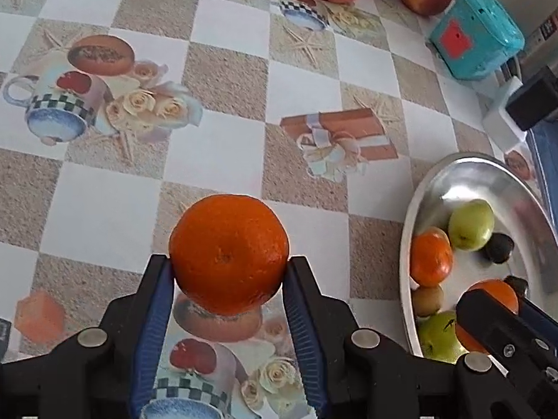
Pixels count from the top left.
> Which way should the steel bowl at (461,179) slide to reach the nearer side edge of the photo, right or left?
right
> Pushing the steel bowl at (461,179) from its left side in the image, would it travel toward the edge or the middle of the photo?
the edge
